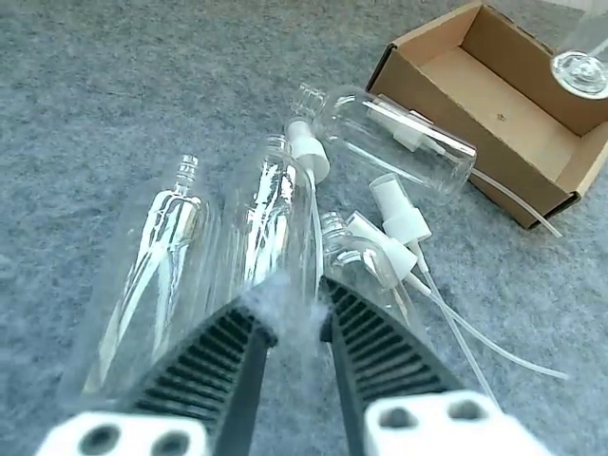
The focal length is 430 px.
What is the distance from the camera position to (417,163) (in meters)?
0.28

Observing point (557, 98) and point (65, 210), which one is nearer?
point (65, 210)

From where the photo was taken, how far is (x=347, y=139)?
27.5 cm

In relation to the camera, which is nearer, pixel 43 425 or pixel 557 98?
pixel 43 425

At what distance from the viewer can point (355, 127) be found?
270mm

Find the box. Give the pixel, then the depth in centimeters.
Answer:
(446, 72), 36.6 centimeters

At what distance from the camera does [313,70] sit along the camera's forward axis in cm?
31.3

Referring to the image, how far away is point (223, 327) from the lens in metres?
0.11

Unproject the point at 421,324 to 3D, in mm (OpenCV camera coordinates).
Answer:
(61, 50, 221)

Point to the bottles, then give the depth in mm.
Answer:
[268,213], 189 mm

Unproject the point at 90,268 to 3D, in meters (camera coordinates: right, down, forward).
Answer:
(-0.092, 0.018, 0.187)

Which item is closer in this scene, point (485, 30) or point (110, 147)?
point (110, 147)

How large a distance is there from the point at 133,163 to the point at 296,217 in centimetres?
9.4

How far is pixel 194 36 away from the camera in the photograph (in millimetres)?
294

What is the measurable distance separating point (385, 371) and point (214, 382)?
37mm

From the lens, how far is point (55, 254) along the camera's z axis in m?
0.18

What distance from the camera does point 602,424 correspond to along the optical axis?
0.730ft

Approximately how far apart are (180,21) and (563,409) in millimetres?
331

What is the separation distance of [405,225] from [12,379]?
0.613 ft
